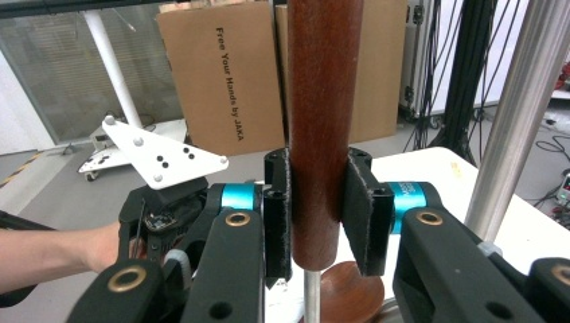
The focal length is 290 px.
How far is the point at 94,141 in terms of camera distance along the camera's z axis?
2102 millimetres

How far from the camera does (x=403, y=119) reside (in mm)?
2195

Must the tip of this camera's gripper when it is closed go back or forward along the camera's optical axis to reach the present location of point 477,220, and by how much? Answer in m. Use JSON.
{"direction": "forward", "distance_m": 0.062}

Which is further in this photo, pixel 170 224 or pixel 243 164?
pixel 243 164

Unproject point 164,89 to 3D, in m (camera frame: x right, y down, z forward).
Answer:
(-1.037, -0.612, 2.507)

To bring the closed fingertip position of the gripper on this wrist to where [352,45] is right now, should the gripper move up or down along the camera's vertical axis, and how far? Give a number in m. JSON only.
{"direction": "up", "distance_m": 0.037}

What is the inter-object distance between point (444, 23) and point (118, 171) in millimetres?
2116

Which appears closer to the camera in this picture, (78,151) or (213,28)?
(213,28)

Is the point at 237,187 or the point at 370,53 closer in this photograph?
the point at 237,187

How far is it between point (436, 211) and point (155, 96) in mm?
2767

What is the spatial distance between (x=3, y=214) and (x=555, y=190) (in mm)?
2469

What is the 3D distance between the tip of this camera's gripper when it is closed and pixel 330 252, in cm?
3.2

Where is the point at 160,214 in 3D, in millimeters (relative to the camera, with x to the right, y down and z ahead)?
(-99, 43, 232)

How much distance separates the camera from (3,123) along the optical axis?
2361mm

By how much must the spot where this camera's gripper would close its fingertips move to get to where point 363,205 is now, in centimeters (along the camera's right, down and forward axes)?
(1.3, 0.6, -3.1)

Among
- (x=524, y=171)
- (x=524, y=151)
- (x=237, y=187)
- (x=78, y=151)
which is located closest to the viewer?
(x=237, y=187)

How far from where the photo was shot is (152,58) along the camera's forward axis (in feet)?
7.793

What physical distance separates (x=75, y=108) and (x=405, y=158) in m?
2.715

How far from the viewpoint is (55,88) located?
7.591 feet

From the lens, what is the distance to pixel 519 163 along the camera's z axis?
0.491 feet

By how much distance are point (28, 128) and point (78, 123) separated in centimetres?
38.3

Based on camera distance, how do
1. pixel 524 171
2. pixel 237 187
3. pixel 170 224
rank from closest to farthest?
pixel 237 187 < pixel 170 224 < pixel 524 171

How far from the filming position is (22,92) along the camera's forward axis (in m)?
2.277

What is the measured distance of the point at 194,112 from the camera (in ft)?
6.019

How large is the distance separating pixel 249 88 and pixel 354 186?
1.804 meters

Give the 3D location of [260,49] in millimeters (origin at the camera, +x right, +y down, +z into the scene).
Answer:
(-148, -656, 1717)

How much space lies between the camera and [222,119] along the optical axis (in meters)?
1.882
